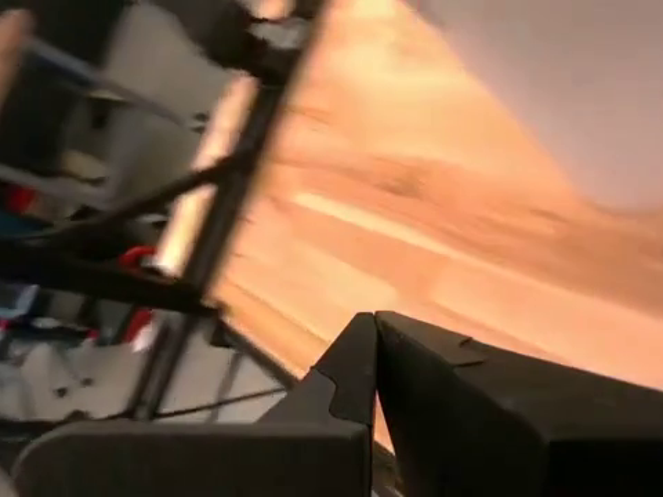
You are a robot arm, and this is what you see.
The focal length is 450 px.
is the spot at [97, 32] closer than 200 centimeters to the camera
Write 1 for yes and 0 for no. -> 0
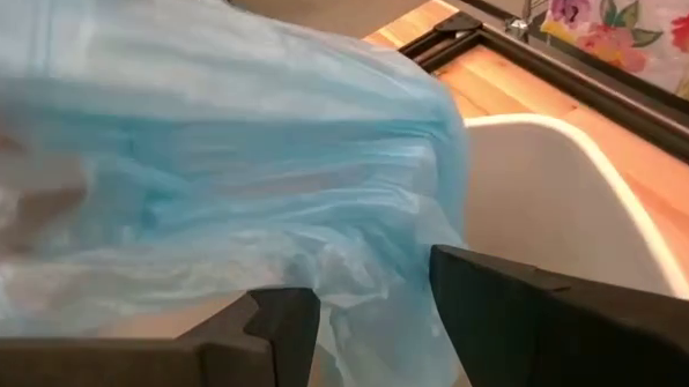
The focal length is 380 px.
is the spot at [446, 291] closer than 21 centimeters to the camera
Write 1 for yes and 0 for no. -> 1
